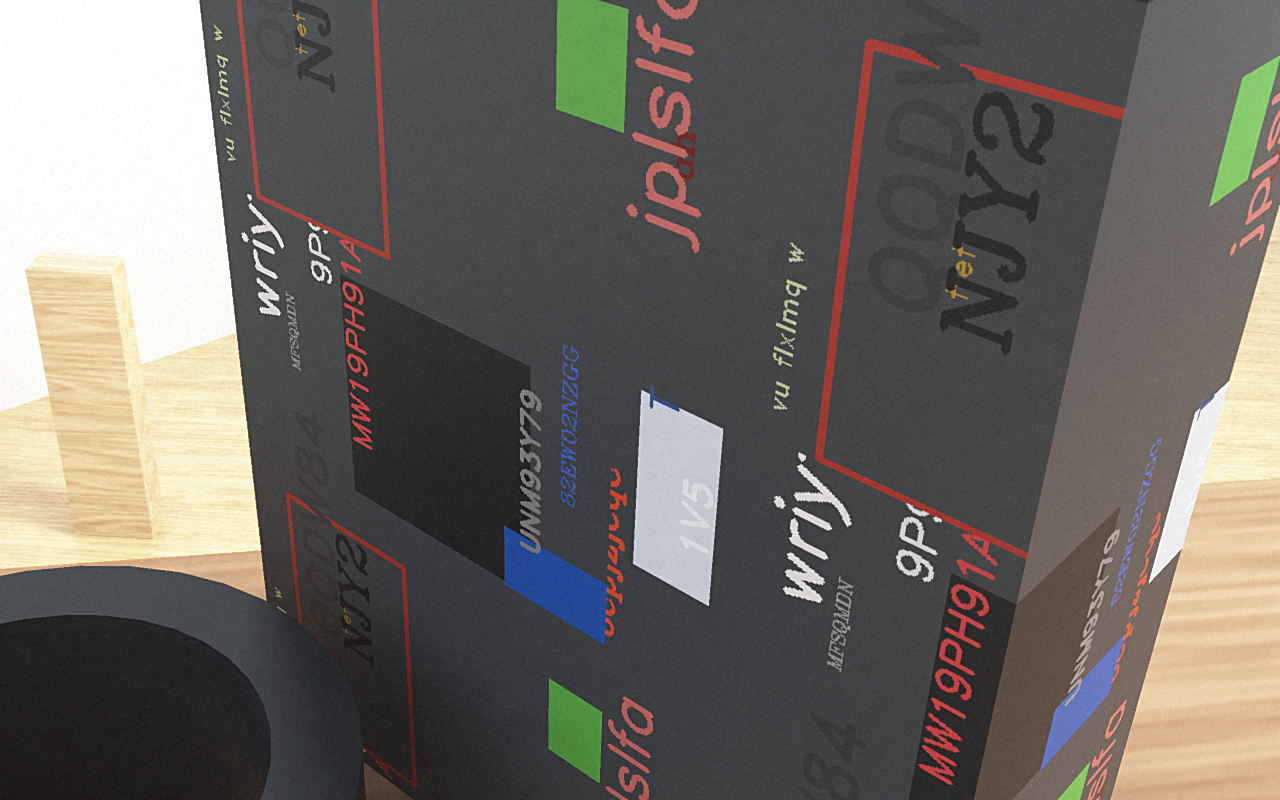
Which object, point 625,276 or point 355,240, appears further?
point 355,240

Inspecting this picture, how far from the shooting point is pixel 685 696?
0.219m

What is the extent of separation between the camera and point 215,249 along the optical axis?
3298 mm

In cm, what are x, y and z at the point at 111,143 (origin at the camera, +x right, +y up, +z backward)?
(-107.4, 52.1, -302.6)

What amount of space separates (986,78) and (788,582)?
0.074 metres

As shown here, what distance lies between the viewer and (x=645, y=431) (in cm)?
20.3

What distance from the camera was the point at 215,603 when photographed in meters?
0.261

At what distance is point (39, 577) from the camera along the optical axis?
0.265 metres

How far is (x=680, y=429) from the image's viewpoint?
0.198 m

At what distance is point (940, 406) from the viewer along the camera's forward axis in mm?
168

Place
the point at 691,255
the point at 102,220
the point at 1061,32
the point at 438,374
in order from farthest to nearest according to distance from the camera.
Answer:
the point at 102,220 > the point at 438,374 > the point at 691,255 > the point at 1061,32

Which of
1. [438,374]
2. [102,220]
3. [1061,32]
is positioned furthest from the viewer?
[102,220]

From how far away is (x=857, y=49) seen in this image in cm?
15.8

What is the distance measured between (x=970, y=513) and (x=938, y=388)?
0.051ft

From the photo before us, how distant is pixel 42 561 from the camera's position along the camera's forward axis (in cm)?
267.7

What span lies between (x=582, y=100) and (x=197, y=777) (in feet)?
0.511

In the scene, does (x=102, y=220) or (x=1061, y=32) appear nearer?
(x=1061, y=32)

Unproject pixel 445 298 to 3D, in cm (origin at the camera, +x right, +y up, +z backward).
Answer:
(-2.9, 1.5, -22.1)

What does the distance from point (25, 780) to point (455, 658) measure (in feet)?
0.281

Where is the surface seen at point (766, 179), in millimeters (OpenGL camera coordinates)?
(15, 26, -172)

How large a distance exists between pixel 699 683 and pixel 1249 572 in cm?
20.2

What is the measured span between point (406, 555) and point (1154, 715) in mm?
167
